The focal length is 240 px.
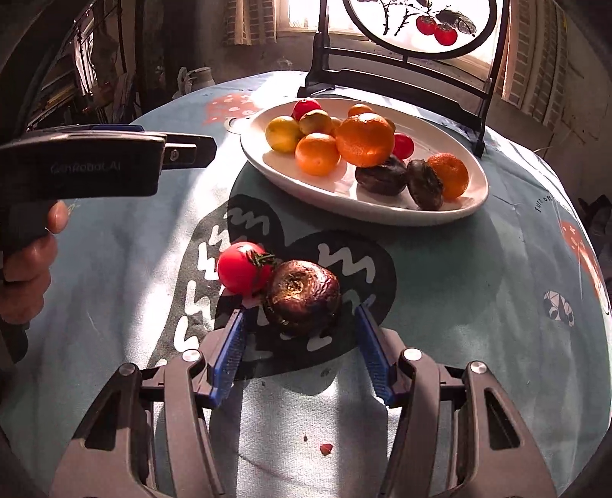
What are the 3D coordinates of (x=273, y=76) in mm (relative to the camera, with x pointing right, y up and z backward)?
(-87, 470, -516)

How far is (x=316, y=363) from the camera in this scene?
112 millimetres

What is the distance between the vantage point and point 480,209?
198mm

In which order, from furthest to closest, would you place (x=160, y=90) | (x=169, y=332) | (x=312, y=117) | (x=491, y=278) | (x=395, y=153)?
(x=160, y=90) > (x=395, y=153) > (x=312, y=117) > (x=491, y=278) > (x=169, y=332)

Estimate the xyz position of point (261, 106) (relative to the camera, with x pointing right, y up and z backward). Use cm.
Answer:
(-7.1, 23.2, -33.0)

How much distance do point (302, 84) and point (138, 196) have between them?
0.55m

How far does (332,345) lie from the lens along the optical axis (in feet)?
0.39

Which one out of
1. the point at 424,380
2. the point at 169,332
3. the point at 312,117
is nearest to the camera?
the point at 424,380

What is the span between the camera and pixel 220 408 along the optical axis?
0.09 m

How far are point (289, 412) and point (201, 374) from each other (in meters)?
0.05

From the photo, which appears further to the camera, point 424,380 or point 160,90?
point 160,90

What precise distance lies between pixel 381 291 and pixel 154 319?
140mm

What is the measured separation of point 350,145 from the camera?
15.6 cm

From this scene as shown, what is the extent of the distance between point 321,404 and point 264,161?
192 mm

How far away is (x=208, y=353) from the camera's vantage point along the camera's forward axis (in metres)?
0.08

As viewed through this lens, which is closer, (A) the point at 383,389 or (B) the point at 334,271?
(A) the point at 383,389

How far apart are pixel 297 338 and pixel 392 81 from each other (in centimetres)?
46.6

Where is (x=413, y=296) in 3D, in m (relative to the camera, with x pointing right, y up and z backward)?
(0.067, -0.029, -0.135)

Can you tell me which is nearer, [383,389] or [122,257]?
[383,389]

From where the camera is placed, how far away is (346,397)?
0.10 meters

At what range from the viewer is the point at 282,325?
10.9 centimetres

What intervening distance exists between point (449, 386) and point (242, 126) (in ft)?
1.09

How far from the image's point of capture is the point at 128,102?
3.727ft
